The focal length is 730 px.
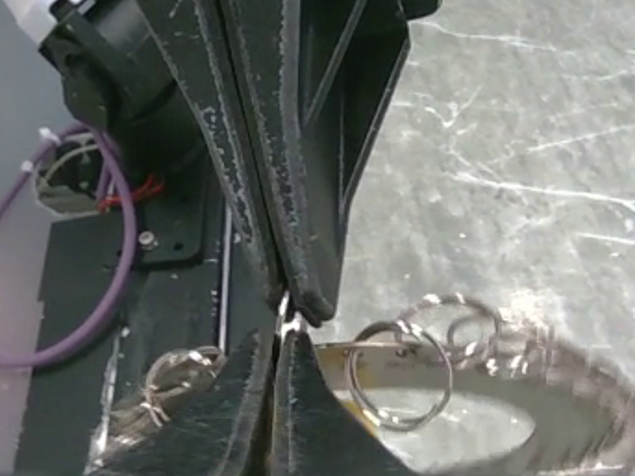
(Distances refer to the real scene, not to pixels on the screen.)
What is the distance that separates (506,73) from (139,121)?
0.859 ft

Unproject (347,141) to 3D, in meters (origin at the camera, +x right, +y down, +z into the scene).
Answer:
(0.007, -0.022, 0.167)

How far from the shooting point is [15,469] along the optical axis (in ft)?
1.37

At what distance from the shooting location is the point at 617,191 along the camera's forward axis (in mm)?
458

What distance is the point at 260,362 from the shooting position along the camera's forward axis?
121mm

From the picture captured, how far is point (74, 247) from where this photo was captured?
0.50m

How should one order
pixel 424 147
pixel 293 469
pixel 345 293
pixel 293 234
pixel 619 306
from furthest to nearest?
pixel 424 147
pixel 345 293
pixel 619 306
pixel 293 234
pixel 293 469

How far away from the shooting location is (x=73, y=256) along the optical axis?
49.6cm

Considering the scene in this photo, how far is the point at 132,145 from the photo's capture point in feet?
1.59

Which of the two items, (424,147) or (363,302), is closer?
(363,302)

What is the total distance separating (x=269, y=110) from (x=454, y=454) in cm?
29.6

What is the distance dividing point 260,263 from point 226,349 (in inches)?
12.06

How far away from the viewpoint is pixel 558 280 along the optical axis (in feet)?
1.41

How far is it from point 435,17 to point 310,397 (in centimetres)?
51.8

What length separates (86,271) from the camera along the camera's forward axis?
0.49 meters

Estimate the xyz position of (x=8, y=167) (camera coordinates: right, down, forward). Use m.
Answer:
(-0.240, -0.054, 0.560)

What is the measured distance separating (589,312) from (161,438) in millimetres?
372

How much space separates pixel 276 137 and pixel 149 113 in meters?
0.35

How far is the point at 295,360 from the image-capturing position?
123 millimetres

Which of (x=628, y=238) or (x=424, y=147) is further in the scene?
(x=424, y=147)

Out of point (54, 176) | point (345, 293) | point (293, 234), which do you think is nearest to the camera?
point (293, 234)

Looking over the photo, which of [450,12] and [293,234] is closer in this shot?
[293,234]

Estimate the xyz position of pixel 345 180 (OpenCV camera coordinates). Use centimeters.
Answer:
(0.6, -1.3, 16.3)
